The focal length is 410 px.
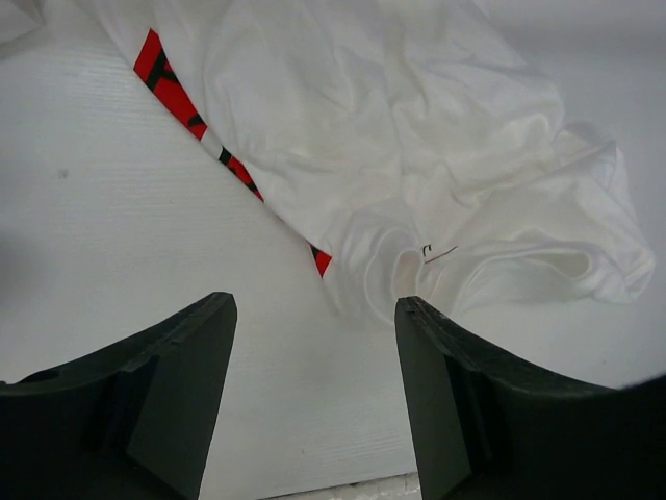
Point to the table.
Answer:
(105,261)

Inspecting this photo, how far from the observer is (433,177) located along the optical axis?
35.5 cm

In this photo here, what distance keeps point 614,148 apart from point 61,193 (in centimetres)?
43.2

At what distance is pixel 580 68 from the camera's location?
1.217ft

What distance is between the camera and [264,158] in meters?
0.280

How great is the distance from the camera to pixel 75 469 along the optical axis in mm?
61

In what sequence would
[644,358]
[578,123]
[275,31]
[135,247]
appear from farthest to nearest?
[644,358] → [578,123] → [135,247] → [275,31]

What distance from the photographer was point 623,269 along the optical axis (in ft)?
0.997

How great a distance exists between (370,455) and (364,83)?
327mm

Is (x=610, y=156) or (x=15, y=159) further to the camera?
(x=610, y=156)

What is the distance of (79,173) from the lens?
29.1 cm

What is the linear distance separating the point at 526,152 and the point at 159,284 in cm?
31.7

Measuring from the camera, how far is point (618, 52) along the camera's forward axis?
0.378 m

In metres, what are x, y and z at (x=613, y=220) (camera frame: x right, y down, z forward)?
(0.213, -0.027, 0.302)

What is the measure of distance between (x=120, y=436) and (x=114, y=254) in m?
0.269

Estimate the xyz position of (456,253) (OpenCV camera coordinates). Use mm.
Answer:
(89, -2, 285)

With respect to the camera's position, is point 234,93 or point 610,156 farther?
point 610,156

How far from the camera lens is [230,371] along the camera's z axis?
13.41 inches
